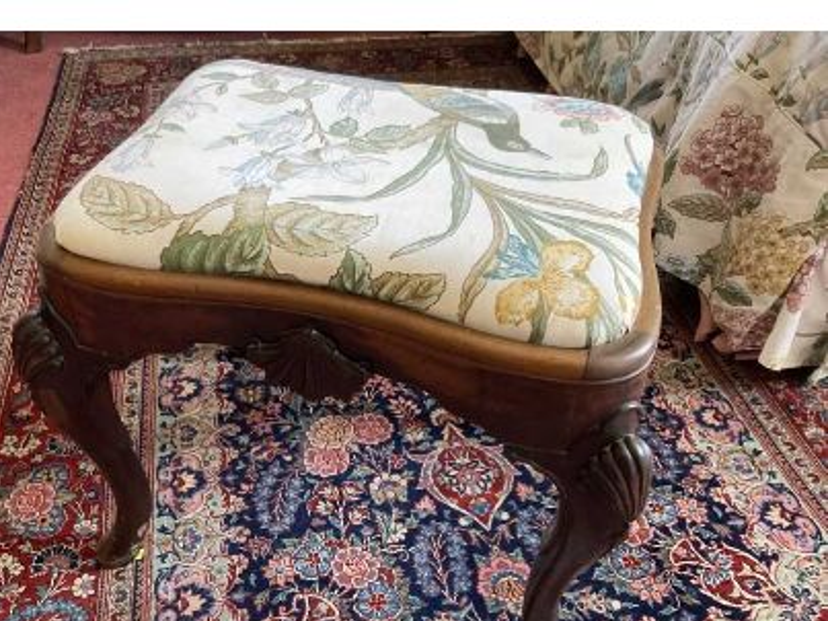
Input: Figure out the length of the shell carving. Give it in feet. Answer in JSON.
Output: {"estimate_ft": 0.4}
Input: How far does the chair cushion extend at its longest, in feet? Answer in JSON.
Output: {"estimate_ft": 1.6}
